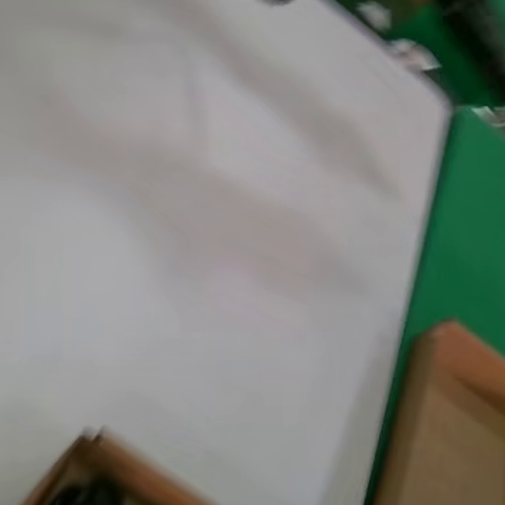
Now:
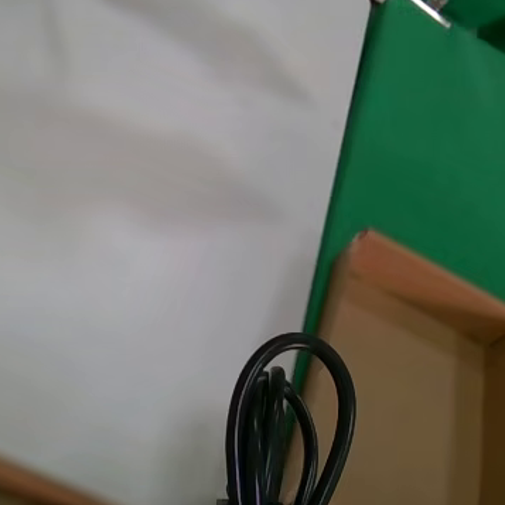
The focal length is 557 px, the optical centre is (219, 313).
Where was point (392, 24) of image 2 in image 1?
[466, 137]
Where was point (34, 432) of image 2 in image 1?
[172, 459]
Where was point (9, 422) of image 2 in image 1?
[153, 447]
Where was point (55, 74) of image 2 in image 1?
[197, 143]
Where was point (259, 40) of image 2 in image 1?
[357, 134]
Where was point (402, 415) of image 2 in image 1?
[464, 491]
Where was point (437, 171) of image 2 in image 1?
[499, 272]
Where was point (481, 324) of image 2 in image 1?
out of view
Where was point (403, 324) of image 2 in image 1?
[467, 408]
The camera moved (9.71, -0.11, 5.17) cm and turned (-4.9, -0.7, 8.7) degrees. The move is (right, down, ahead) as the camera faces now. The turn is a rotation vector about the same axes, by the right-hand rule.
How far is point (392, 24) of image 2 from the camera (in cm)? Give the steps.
In image 1: (466, 137)
Lens distortion: small
Without the rotation = (466, 137) rotated by (4.9, 0.7, -8.7) degrees = (448, 44)
Disparity in x = 448 - 392 = 56 px
Pixels from centre = 448 - 219 = 229 px
Depth = (focal length * move right - pixels from centre * move ahead) / disparity = (557 * 9.71 - 229 * 5.17) / 56 = (5408.47 - 1183.93) / 56 = 4224.54 / 56 = 75.4 cm
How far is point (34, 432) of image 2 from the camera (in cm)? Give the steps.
In image 1: (172, 459)
Lens distortion: small
Without the rotation = (172, 459) rotated by (4.9, 0.7, -8.7) degrees = (198, 414)
Disparity in x = 198 - 34 = 164 px
Pixels from centre = 198 - 219 = -21 px
Depth = (focal length * move right - pixels from centre * move ahead) / disparity = (557 * 9.71 - (-21) * 5.17) / 164 = (5408.47 - (-108.57)) / 164 = 5517.04 / 164 = 33.6 cm
